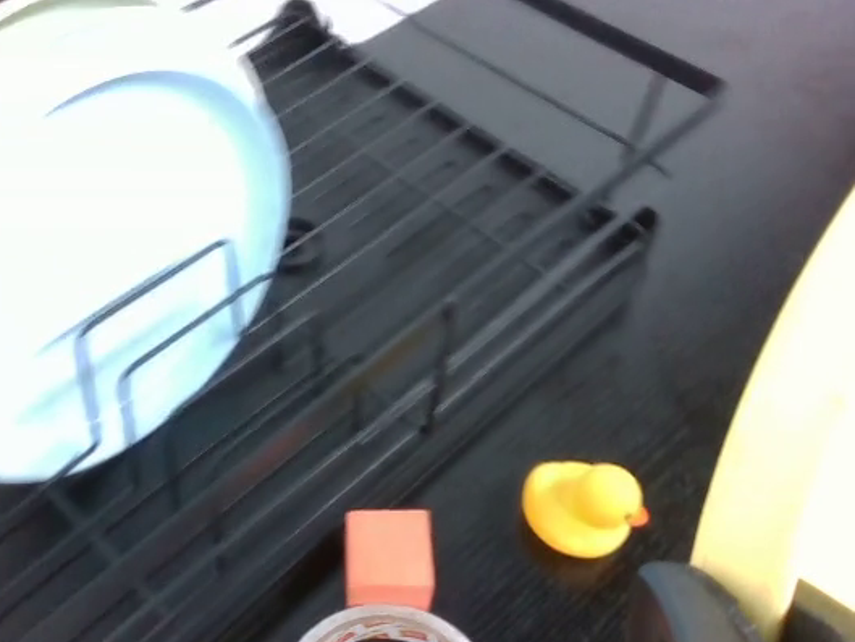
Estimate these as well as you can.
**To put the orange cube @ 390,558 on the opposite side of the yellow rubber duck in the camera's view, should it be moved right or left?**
right

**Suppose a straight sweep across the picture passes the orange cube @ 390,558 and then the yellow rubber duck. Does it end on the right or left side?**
right

